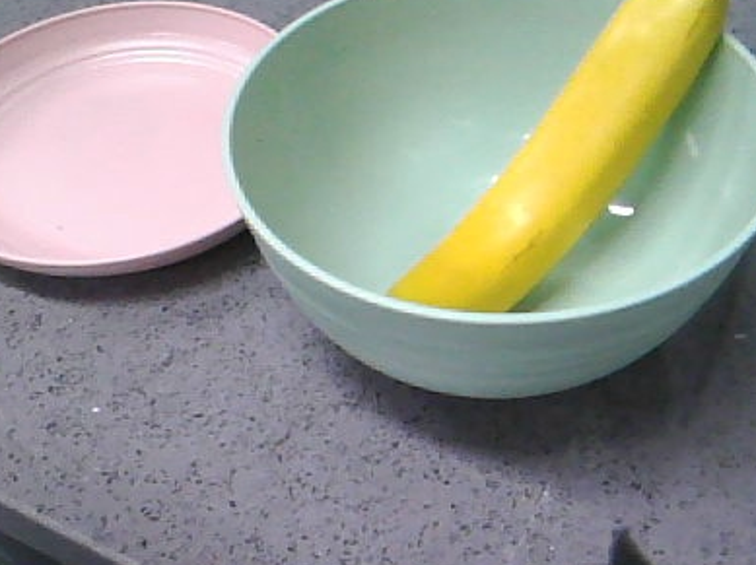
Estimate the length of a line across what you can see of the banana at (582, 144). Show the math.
Actual size ≈ 3.9 cm
Edge pixels: (546, 115), (624, 178)
Size in pixels = √((624 - 546)² + (178 - 115)²) = 100 px
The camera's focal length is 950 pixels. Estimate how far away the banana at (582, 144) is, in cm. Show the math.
Distance from the camera = focal length × actual size / size in pixels = 950 × 3.9 / 100 = 37.0 cm
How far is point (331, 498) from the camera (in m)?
0.36
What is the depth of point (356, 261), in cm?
40.2
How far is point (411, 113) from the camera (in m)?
0.42
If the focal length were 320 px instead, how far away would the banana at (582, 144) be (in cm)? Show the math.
Distance from the camera = focal length × actual size / size in pixels = 320 × 3.9 / 100 = 12.5 cm
